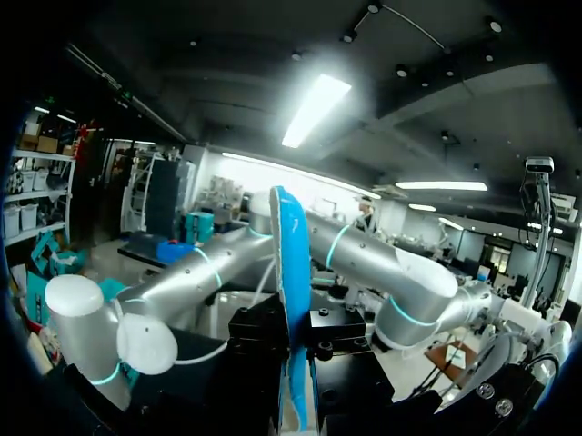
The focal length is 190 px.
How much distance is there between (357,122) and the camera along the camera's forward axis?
2.58 meters

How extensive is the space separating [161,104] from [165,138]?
67.89 inches

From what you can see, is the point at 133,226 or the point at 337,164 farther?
the point at 337,164

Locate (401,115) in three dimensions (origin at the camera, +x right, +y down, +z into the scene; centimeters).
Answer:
(127.6, -130.3, 181.3)

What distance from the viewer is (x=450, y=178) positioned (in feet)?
9.79

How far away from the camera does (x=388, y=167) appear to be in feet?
13.96

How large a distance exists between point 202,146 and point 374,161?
4572 millimetres

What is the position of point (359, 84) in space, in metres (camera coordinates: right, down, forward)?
(0.808, -1.765, 1.891)

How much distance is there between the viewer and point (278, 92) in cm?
249.1

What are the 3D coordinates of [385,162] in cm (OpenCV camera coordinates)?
(209.7, -144.0, 404.5)

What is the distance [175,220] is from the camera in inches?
65.26

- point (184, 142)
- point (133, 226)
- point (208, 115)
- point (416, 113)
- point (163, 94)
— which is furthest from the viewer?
point (184, 142)

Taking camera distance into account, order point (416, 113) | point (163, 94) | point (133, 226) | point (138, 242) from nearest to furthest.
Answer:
1. point (138, 242)
2. point (416, 113)
3. point (163, 94)
4. point (133, 226)

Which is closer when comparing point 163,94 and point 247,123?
point 163,94

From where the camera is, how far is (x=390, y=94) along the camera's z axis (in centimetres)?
184.4

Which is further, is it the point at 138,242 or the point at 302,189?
the point at 302,189

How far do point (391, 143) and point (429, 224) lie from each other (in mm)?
3684

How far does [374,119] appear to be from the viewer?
2.20 meters

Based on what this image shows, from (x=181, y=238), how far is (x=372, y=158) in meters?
4.14

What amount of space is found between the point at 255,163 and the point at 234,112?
1703mm

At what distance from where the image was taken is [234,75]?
2.03 m

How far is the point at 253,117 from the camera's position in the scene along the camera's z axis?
140.27 inches

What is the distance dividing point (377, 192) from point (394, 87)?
12.089 ft
